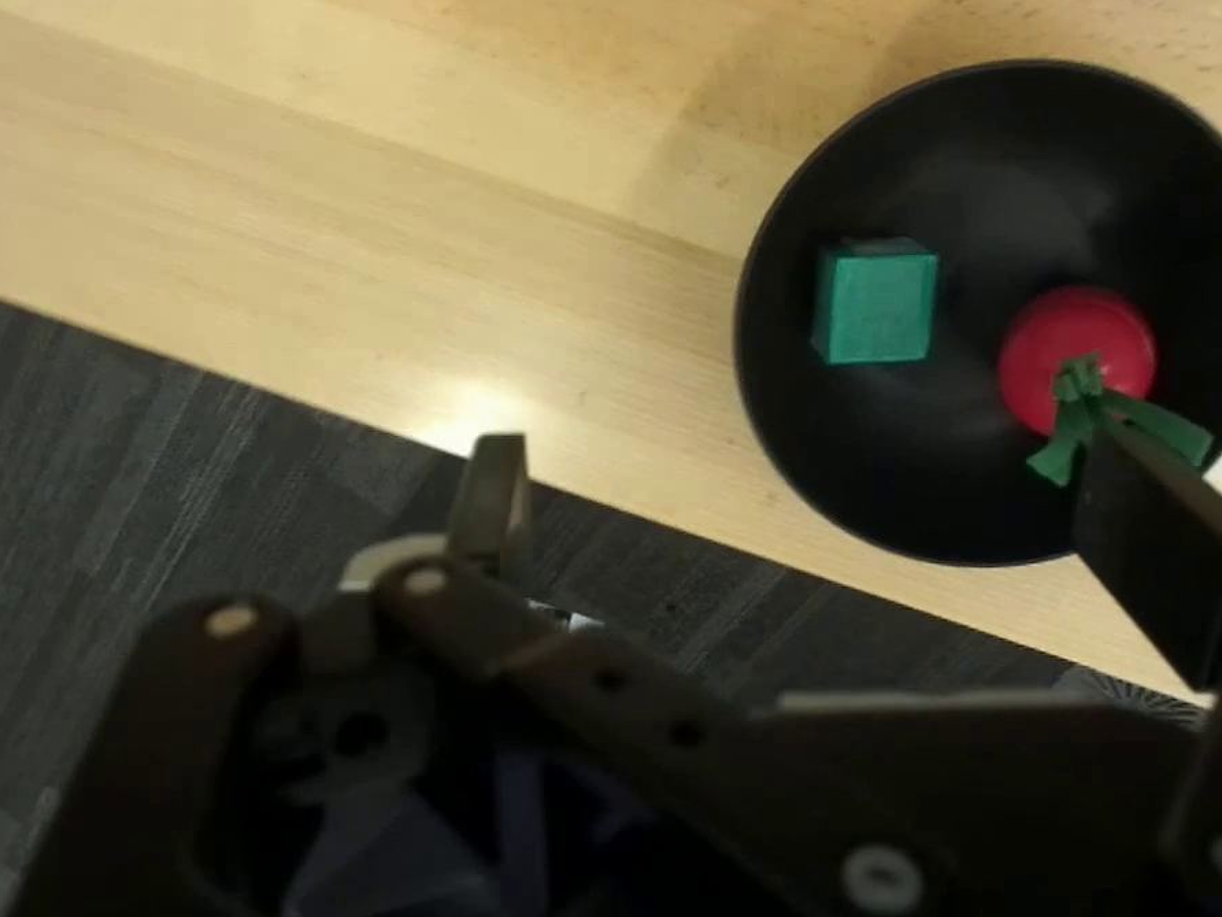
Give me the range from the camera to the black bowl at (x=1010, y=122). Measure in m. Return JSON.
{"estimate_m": 0.348}
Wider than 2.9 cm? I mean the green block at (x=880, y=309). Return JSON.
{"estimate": true}
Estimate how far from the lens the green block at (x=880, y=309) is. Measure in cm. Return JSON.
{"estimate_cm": 36.5}
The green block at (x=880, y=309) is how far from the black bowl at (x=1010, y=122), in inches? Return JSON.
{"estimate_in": 3.0}
